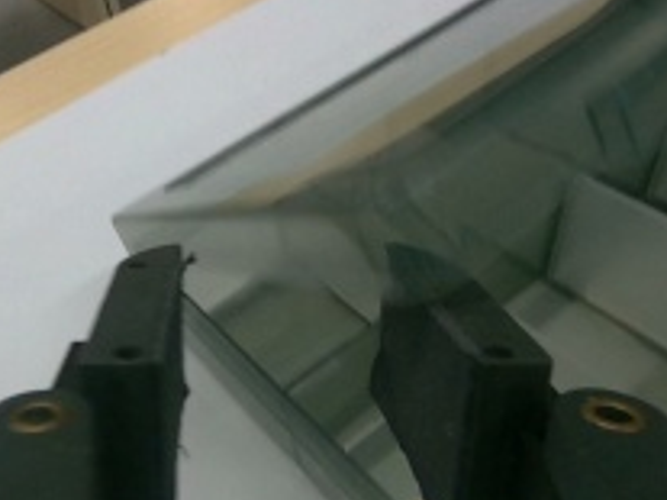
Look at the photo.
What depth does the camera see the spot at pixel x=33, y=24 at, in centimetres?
184.9
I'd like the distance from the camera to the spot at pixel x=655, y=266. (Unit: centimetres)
18.9
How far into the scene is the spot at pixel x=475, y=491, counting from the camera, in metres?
0.081
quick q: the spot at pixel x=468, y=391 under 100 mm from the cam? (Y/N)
Y
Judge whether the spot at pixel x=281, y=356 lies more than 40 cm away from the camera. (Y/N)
N
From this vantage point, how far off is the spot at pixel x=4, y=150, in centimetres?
29.6
